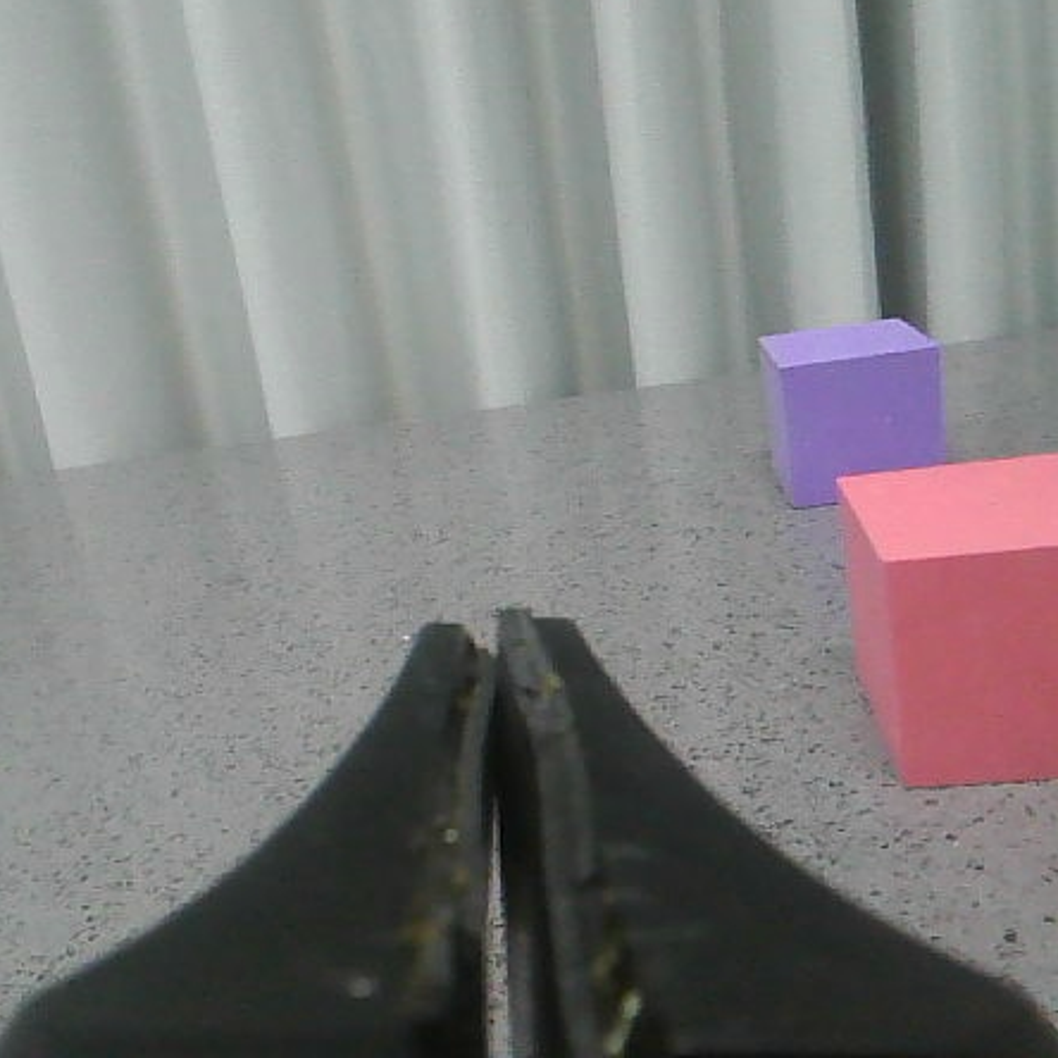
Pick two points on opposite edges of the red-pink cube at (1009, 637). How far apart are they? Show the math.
Real size ≈ 8.2 cm
Edge pixels: (994, 461), (1022, 776)
Apparent size = √((1022 − 994)² + (776 − 461)²) = 316 px
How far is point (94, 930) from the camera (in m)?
0.287
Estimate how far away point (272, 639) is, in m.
0.436
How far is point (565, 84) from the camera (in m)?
0.687
